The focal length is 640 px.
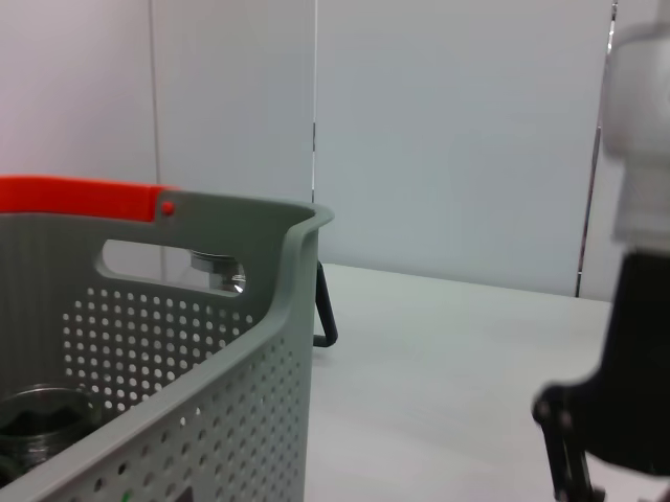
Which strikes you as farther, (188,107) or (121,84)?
(188,107)

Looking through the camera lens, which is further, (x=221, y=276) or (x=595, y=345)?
(x=595, y=345)

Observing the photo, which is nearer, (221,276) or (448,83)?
(221,276)

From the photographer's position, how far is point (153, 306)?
41.4cm

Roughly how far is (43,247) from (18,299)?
0.127 feet

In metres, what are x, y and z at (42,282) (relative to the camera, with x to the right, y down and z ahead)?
(-0.189, 0.019, 0.427)

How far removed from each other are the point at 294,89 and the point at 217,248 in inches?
22.00

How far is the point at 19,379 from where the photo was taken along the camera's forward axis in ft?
1.42

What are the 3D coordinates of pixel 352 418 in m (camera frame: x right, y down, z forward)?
(0.019, 0.129, 0.502)

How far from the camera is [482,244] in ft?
2.87

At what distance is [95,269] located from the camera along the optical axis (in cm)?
42.2

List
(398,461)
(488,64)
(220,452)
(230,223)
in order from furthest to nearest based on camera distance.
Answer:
1. (488,64)
2. (398,461)
3. (230,223)
4. (220,452)

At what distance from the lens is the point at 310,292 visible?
326 mm

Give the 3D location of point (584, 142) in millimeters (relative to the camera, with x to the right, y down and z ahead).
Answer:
(318, -139, 798)

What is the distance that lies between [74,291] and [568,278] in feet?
2.09

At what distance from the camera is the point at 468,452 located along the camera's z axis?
46.2 centimetres

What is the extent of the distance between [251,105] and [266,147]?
0.246 feet

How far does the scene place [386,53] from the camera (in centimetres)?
86.4

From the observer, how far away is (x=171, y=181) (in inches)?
24.32

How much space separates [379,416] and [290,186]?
48.9cm

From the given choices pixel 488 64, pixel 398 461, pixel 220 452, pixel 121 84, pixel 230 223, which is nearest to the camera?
pixel 220 452

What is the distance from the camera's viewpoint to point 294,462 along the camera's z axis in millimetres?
332

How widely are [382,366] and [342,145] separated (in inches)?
16.21
